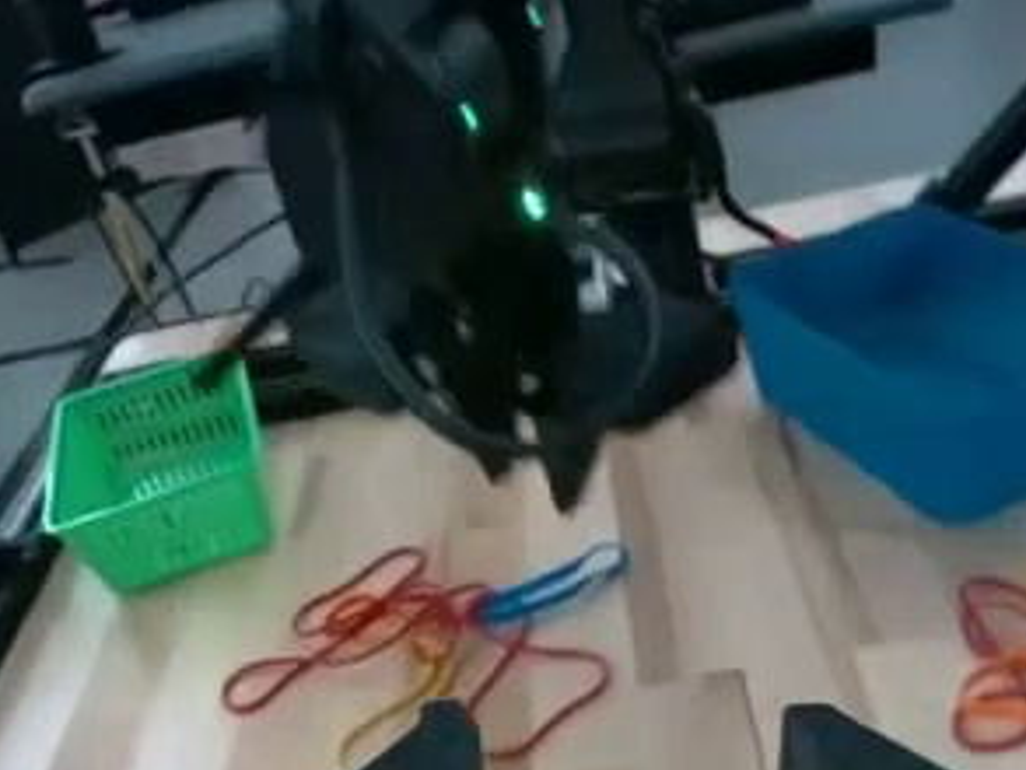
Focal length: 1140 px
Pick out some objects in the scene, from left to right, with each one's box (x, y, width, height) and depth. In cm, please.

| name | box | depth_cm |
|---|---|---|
| green plastic basket | [42, 360, 231, 235] | 69.0 |
| red string | [221, 546, 392, 214] | 54.0 |
| yellow string | [340, 630, 122, 140] | 50.1 |
| blue hair tie | [476, 542, 154, 84] | 51.4 |

